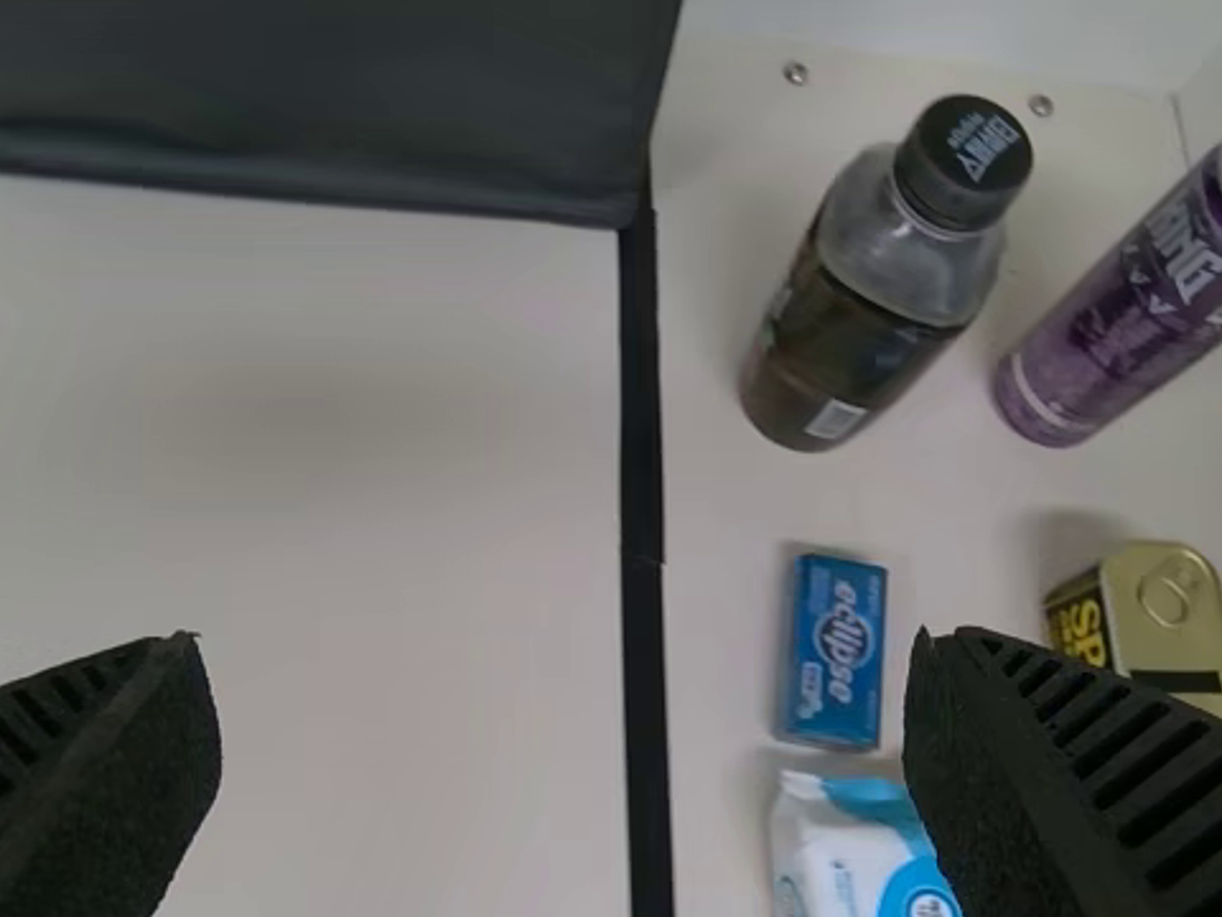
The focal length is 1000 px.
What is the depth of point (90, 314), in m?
0.418
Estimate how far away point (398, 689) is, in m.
0.395
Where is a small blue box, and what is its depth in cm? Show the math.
Location: (836, 650)
Opposite edges: (826, 748), (841, 557)
Apparent span = √((841 - 826)² + (748 - 557)²) = 192 px
Physical span ≈ 8.1 cm
Distance = focal length × physical span / apparent span = 1000 × 8.1 / 192 = 42.2 cm
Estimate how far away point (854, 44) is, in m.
0.538
